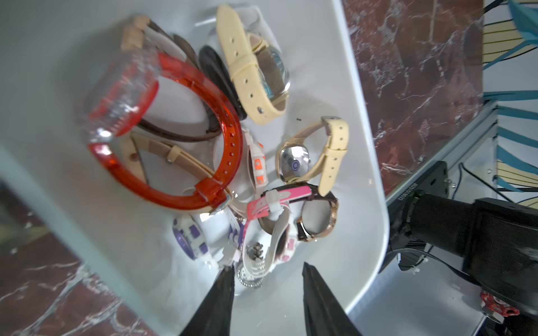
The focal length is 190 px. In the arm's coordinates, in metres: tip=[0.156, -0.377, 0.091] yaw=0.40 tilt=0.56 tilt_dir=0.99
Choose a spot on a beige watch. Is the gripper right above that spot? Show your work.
Beige watch: pixel (326, 167)
Where the gripper would land: (231, 220)
Offset right in the picture ~ 0.057 m
Offset up in the picture ~ 0.043 m
Picture right, in the arm's axes = (cos(yaw), sin(yaw)) = (cos(0.40), sin(0.40)) = (0.921, 0.389)
Picture up, in the arm's axes = (-sin(yaw), cos(yaw)) = (-0.389, 0.921)
Move = offset right * picture right + offset up * picture up = 0.057 * (0.921, 0.389) + 0.043 * (-0.389, 0.921) = (0.036, 0.062) m
New position = tip + move = (0.156, -0.377) + (0.036, 0.062) = (0.192, -0.315) m
Distance to move = sqrt(0.036**2 + 0.062**2) = 0.072 m
Lined up (within 0.02 m)? 0.072 >= 0.02, so no
